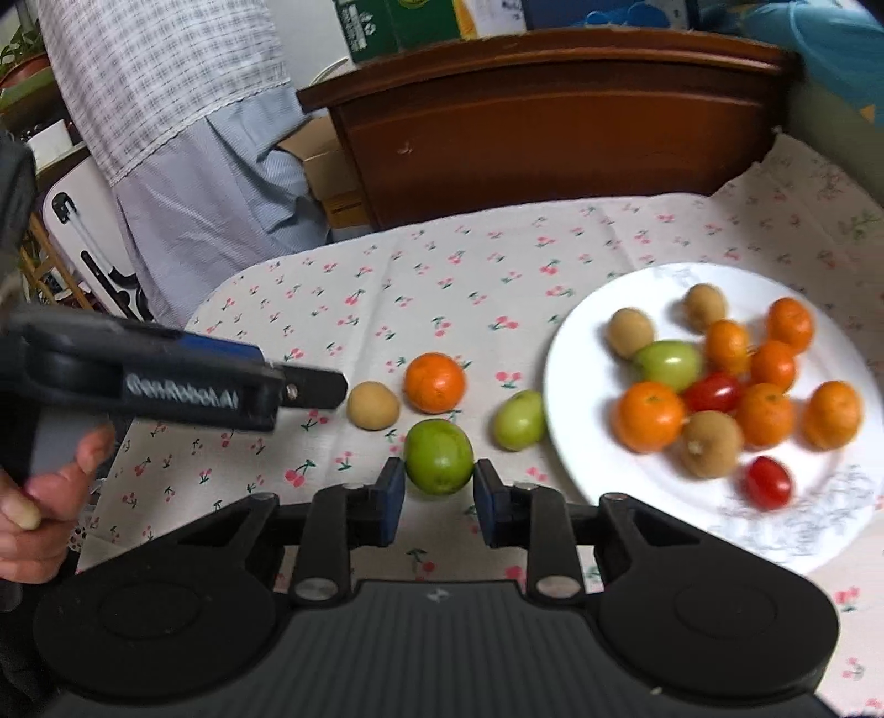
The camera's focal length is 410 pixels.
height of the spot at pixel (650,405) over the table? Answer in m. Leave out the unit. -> 0.030
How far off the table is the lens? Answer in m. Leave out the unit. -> 0.176
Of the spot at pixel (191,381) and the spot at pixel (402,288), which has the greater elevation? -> spot at pixel (191,381)
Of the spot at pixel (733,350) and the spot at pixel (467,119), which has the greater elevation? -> spot at pixel (467,119)
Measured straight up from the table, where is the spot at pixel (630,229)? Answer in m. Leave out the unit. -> 0.000
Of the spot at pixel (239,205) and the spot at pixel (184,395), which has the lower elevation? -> spot at pixel (239,205)
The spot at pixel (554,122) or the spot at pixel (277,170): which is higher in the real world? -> spot at pixel (554,122)
